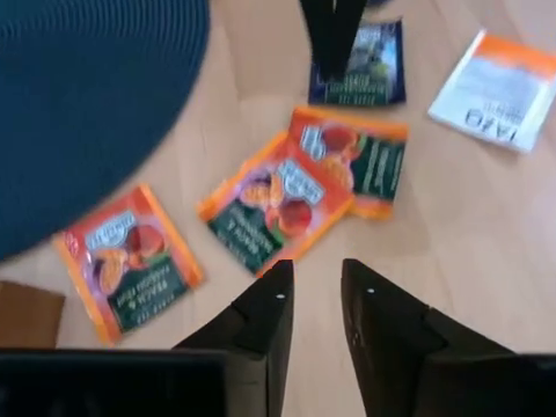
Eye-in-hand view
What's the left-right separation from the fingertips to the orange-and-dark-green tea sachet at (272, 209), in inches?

My estimate is 0.7 in to the left.

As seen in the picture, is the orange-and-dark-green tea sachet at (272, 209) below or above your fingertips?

The orange-and-dark-green tea sachet at (272, 209) appears above the fingertips in the picture.

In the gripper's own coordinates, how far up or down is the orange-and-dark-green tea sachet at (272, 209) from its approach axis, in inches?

It's 0.8 in down.

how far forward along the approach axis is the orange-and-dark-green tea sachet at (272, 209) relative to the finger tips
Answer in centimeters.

The orange-and-dark-green tea sachet at (272, 209): 11.9 cm.

